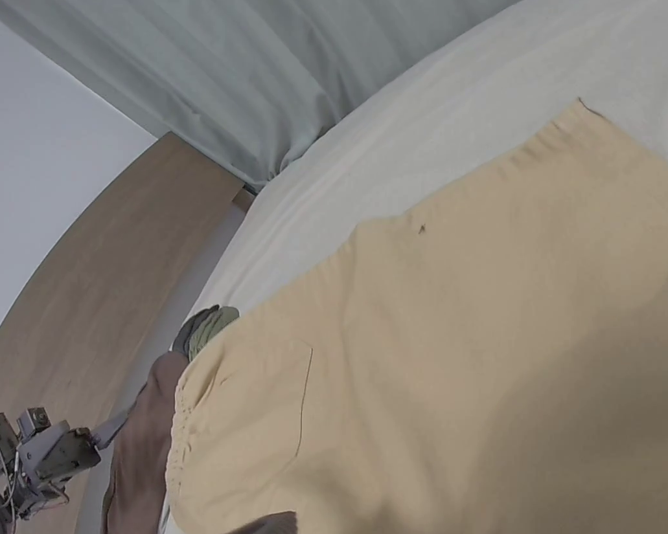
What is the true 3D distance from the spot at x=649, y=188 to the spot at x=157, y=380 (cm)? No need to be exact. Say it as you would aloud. Sixty-eight centimetres
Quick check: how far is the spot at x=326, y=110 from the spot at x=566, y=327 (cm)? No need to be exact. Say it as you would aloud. One hundred twenty-six centimetres
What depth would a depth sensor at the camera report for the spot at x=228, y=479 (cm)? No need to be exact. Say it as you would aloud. Twenty-two centimetres
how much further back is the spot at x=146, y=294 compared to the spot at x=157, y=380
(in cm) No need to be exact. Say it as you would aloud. Forty-nine centimetres
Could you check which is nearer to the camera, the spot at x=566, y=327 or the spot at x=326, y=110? The spot at x=566, y=327
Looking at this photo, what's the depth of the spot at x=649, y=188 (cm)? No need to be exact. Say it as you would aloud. Eleven centimetres
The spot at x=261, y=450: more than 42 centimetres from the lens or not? Nope
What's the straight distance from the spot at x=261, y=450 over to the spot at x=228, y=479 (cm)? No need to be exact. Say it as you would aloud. Four centimetres
